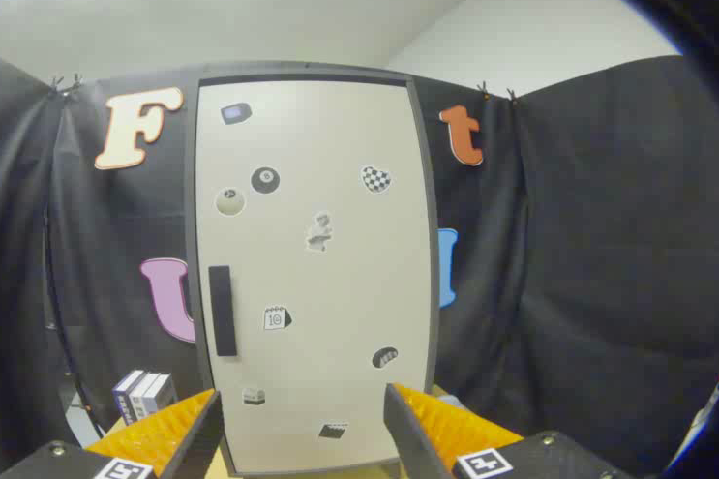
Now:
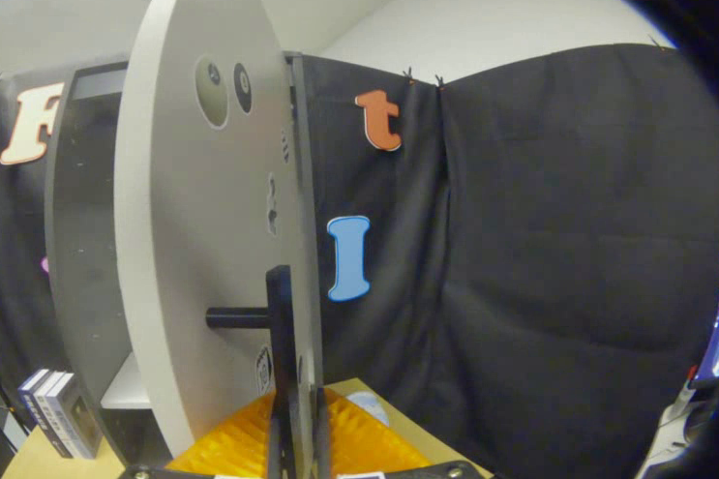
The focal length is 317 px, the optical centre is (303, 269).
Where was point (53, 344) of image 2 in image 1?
[145, 346]
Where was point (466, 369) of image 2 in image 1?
[537, 378]
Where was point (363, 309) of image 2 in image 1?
[449, 318]
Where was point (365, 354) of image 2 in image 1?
[447, 362]
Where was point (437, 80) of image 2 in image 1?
[510, 94]
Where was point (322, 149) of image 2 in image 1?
hidden
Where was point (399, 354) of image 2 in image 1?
[476, 362]
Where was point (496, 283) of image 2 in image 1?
[569, 294]
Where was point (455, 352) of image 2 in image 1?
[527, 362]
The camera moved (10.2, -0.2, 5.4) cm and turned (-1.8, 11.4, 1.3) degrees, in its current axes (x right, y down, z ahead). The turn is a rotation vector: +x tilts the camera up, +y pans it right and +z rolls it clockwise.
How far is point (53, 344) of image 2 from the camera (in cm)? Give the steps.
Same point in image 1: (145, 346)
Lens distortion: too large to triangulate
Depth ≈ 70.1 cm
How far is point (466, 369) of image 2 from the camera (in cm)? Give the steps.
Same point in image 1: (537, 378)
Lens distortion: too large to triangulate
Depth ≈ 112.3 cm
